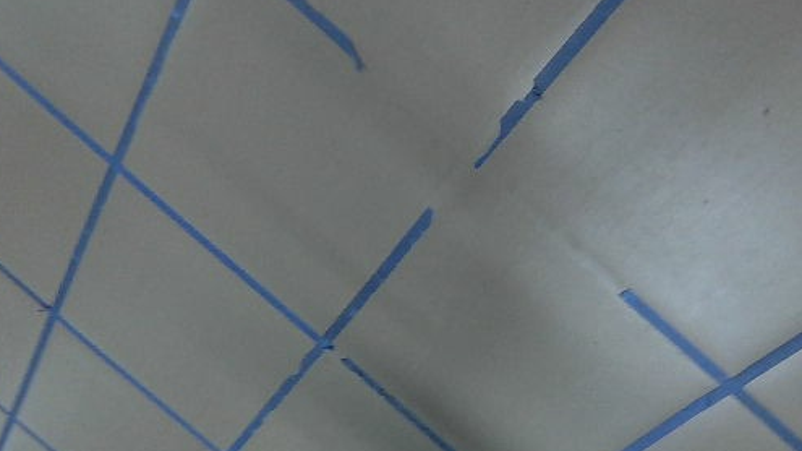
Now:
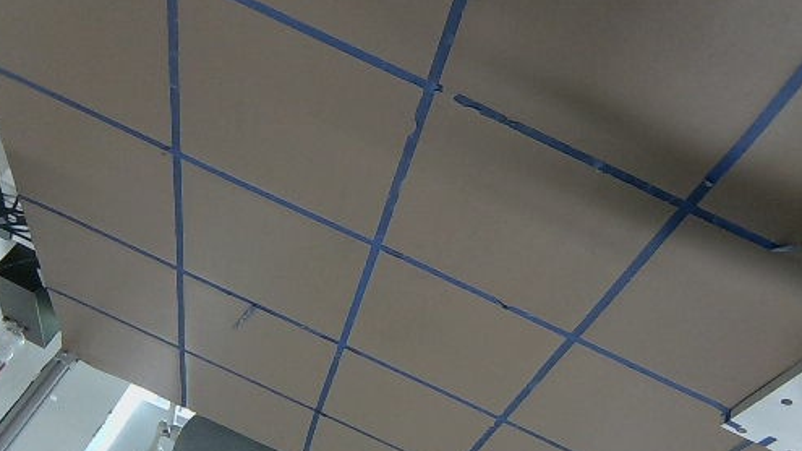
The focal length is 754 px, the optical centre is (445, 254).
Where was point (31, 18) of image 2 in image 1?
out of view
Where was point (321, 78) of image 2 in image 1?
[223, 302]
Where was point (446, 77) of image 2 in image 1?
[340, 340]
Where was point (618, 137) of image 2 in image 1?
[478, 440]
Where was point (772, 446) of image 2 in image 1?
out of view
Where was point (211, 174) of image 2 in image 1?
[82, 343]
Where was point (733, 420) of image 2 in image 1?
out of view
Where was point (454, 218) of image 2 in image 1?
out of view
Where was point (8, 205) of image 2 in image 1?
out of view
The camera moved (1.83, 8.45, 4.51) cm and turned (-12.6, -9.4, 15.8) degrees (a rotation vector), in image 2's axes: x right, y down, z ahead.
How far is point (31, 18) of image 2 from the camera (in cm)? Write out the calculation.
Match in image 1: out of view, so can't triangulate
Estimated depth ≈ 73.9 cm
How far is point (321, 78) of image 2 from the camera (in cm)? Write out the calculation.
Match in image 1: (223, 302)
Lens distortion: small
Corrected for the turn = (223, 302) rotated by (12.6, 9.4, -15.8) degrees = (349, 179)
Shift in y = 179 − 78 = 101 px
Pixels from centre = 179 − 254 = -75 px
Depth = (focal length × move down − pixels from centre × move ahead) ÷ shift = (754 × 8.45 − (-75) × 4.51) ÷ 101 = (6371.3 − (-338.25)) ÷ 101 = 6709.55 ÷ 101 = 66.4 cm
